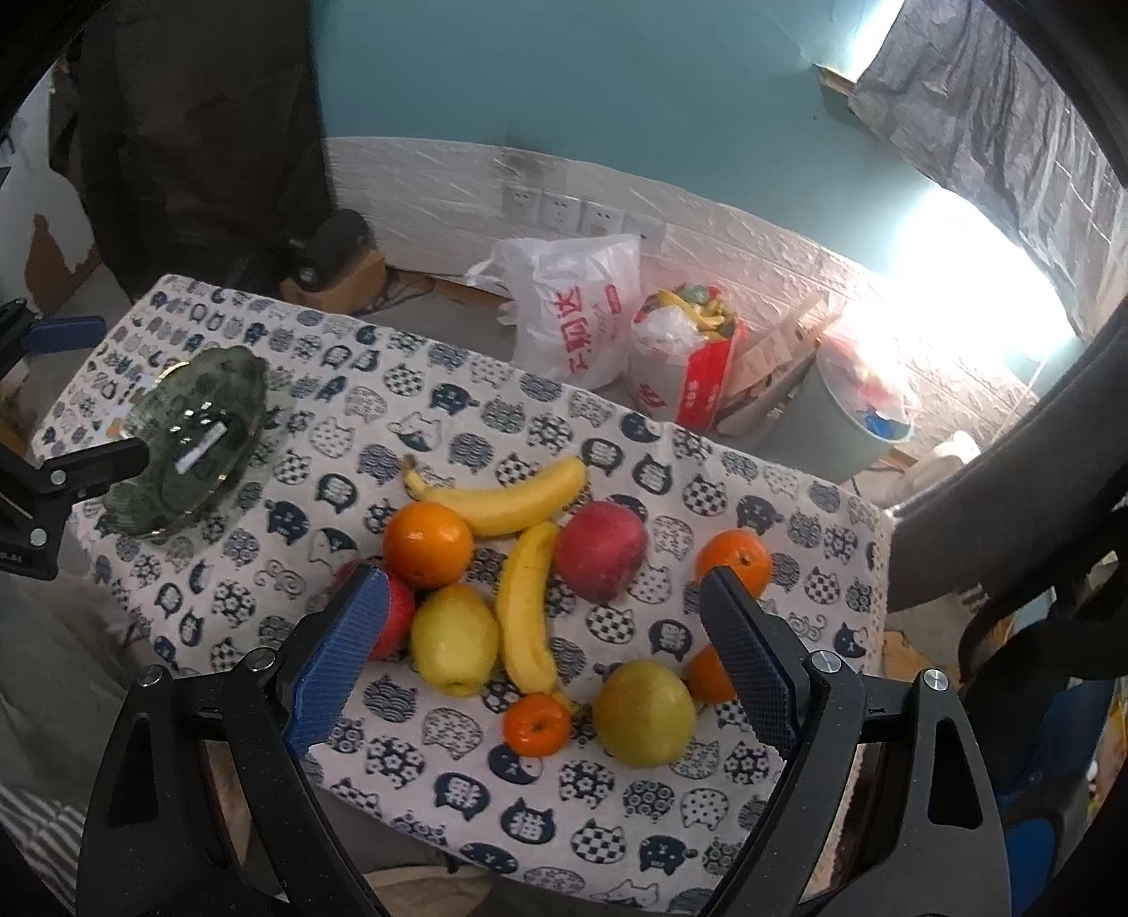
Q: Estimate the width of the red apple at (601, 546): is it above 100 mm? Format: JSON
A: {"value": false}
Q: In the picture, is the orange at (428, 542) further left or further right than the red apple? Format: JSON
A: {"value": "left"}
